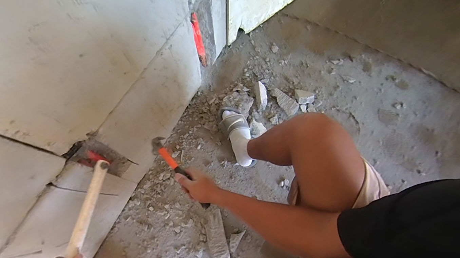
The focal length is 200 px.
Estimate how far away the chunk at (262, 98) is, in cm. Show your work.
Opposite edges: (260, 81), (263, 110)
Real size ≈ 13.4 cm
Apparent size = sqrt((263 - 260)^2 + (110 - 81)^2) = 29 px
Depth = focal length * real size / apparent size = 200 * 13.4 / 29 = 92.4 cm
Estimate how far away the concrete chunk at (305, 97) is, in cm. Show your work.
Opposite edges: (294, 96), (314, 96)
Real size ≈ 9.0 cm
Apparent size = 314 - 294 = 20 px
Depth = focal length * real size / apparent size = 200 * 9.0 / 20 = 90.0 cm
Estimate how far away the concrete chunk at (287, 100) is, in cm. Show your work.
Opposite edges: (274, 88), (296, 113)
Real size ≈ 14.6 cm
Apparent size = sqrt((296 - 274)^2 + (113 - 88)^2) = 33 px
Depth = focal length * real size / apparent size = 200 * 14.6 / 33 = 88.5 cm
